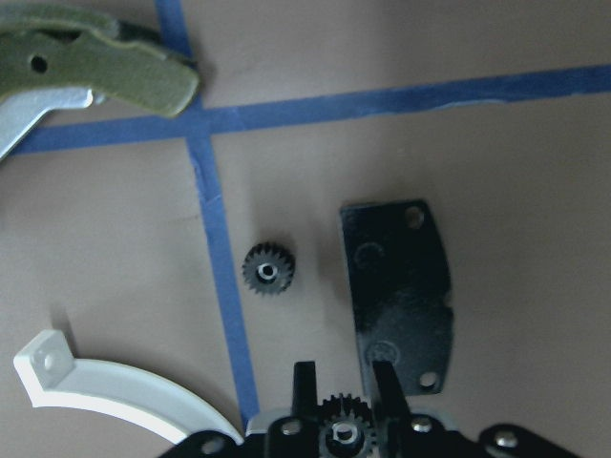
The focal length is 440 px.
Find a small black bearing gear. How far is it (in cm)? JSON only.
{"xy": [268, 267], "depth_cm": 18.8}
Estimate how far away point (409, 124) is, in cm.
17.1
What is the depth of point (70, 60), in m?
0.152
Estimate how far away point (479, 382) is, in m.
0.203
